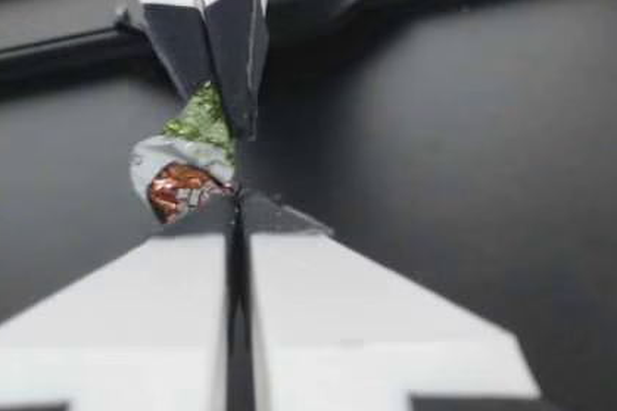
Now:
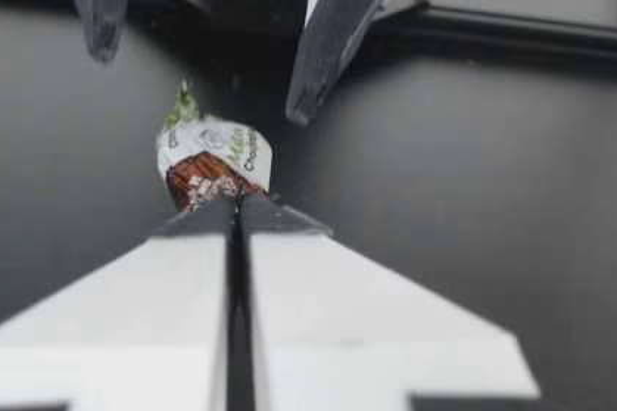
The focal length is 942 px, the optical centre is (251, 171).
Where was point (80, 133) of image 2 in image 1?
[105, 198]
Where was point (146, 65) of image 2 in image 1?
[153, 112]
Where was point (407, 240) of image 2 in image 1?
[445, 204]
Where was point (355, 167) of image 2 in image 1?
[377, 147]
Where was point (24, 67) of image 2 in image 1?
[39, 151]
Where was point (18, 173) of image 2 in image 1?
[55, 254]
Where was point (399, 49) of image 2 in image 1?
[395, 17]
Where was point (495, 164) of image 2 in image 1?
[517, 100]
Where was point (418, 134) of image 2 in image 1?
[433, 95]
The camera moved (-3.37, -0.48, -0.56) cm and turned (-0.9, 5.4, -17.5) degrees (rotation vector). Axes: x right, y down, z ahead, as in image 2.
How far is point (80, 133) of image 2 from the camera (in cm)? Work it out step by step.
Same point in image 1: (105, 198)
Lens distortion: small
With the camera's turn undone = (105, 198) rotated by (0.9, -5.4, 17.5) degrees = (15, 124)
Parallax in x = 15 - 80 = -65 px
Pixels from centre = 15 - 251 = -236 px
Depth = (focal length * move right - pixels from centre * move ahead) / parallax = (942 * (-3.37) - (-236) * (-0.56)) / (-65) = (-3174.54 - 132.16) / (-65) = -3306.7 / (-65) = 50.9 cm
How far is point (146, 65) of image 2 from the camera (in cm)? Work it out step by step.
Same point in image 1: (153, 112)
Lens distortion: small
With the camera's turn undone = (153, 112) rotated by (0.9, -5.4, 17.5) degrees = (88, 56)
Parallax in x = 88 - 146 = -58 px
Pixels from centre = 88 - 251 = -163 px
Depth = (focal length * move right - pixels from centre * move ahead) / parallax = (942 * (-3.37) - (-163) * (-0.56)) / (-58) = (-3174.54 - 91.28) / (-58) = -3265.82 / (-58) = 56.3 cm
